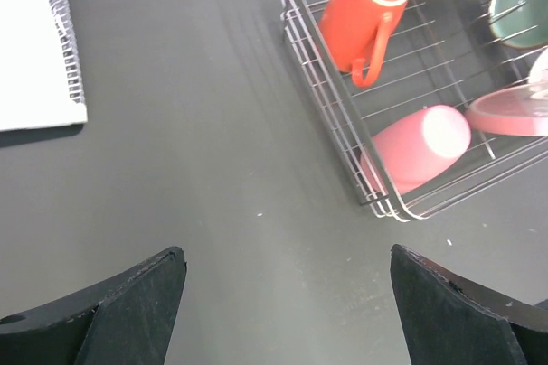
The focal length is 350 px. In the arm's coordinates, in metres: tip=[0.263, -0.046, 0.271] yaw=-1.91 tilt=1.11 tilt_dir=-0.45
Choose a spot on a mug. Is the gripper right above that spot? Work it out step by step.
Mug: at (358, 21)
Where the gripper would land: (242, 276)
Error right in the picture ≈ 0.105 m
Error up in the picture ≈ 0.256 m
Picture right, in the arm's axes = (cos(yaw), sin(yaw)) = (cos(-1.91), sin(-1.91)) = (-0.333, -0.943)
Picture up, in the arm's axes = (-sin(yaw), cos(yaw)) = (0.943, -0.333)
Move = error right × picture right + error up × picture up = 0.105 × (-0.333, -0.943) + 0.256 × (0.943, -0.333) = (0.206, -0.184) m
Goal = tip + move = (0.263, -0.046) + (0.206, -0.184) = (0.469, -0.230) m
Length of the move = √(0.206² + (-0.184)²) = 0.276 m
Lined up (within 0.02 m)? 0.276 ≥ 0.02, so no
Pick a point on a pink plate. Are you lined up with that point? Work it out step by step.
Pink plate: at (531, 109)
Where the gripper would land: (242, 276)
Error right in the picture ≈ 0.286 m
Error up in the picture ≈ 0.168 m
Picture right, in the arm's axes = (cos(yaw), sin(yaw)) = (cos(-1.91), sin(-1.91)) = (-0.333, -0.943)
Picture up, in the arm's axes = (-sin(yaw), cos(yaw)) = (0.943, -0.333)
Move = error right × picture right + error up × picture up = 0.286 × (-0.333, -0.943) + 0.168 × (0.943, -0.333) = (0.063, -0.326) m
Goal = tip + move = (0.263, -0.046) + (0.063, -0.326) = (0.326, -0.372) m
Length of the move = √(0.063² + (-0.326)²) = 0.332 m
Lined up (within 0.02 m)? 0.332 ≥ 0.02, so no
